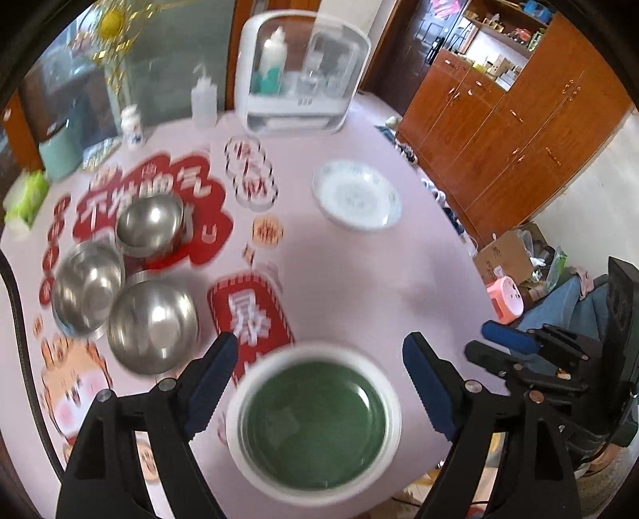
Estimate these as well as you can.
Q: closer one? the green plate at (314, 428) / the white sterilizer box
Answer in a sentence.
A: Of the green plate at (314, 428) and the white sterilizer box, the one in front from the camera's view is the green plate.
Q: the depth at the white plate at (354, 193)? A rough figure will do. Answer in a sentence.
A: Relative to the camera, the white plate at (354, 193) sits at a depth of 46 cm.
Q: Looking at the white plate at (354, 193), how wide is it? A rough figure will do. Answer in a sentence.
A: The white plate at (354, 193) is roughly 18 cm across.
